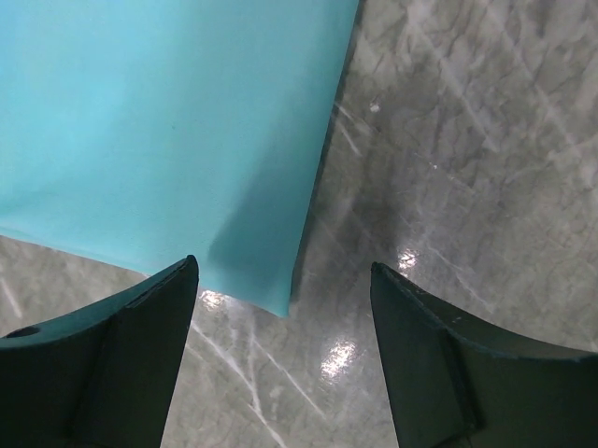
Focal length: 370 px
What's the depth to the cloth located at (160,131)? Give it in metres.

0.183 metres.

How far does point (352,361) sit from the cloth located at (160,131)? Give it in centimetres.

15.5 centimetres.

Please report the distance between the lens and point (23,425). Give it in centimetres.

6.1 centimetres.

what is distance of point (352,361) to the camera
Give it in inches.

7.6 inches.

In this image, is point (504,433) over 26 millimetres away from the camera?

Yes.

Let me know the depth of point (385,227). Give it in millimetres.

180 millimetres.

